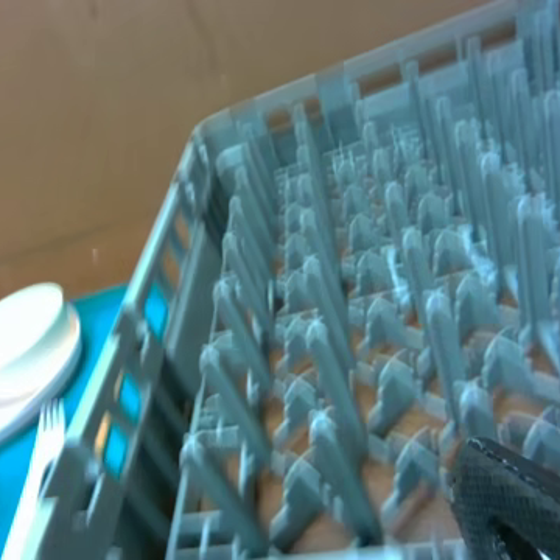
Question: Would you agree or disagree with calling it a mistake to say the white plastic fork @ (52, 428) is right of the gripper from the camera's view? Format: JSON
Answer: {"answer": "agree"}

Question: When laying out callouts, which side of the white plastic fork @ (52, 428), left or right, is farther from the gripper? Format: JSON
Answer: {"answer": "left"}

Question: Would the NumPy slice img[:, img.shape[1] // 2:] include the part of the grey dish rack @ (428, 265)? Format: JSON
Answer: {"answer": "yes"}

